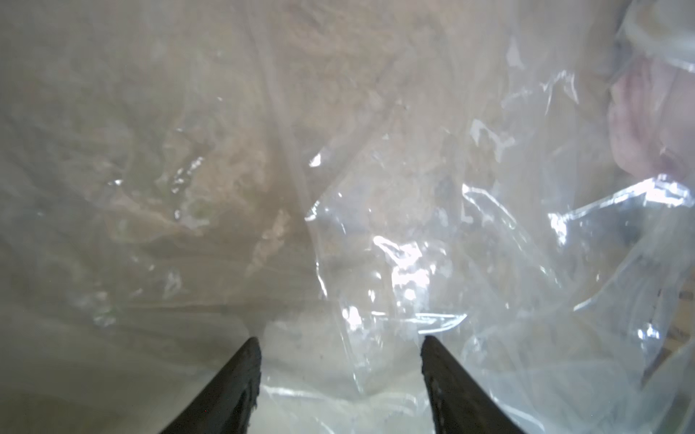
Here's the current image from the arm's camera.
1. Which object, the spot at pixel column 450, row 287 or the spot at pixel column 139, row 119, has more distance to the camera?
the spot at pixel column 450, row 287
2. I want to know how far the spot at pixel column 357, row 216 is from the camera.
12.3 centimetres
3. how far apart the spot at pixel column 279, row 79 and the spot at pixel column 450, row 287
15.5 centimetres
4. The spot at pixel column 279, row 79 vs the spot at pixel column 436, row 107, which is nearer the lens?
the spot at pixel column 279, row 79
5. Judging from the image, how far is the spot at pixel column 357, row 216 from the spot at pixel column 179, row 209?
7.5 centimetres
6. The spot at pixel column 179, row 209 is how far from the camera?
8.6 centimetres
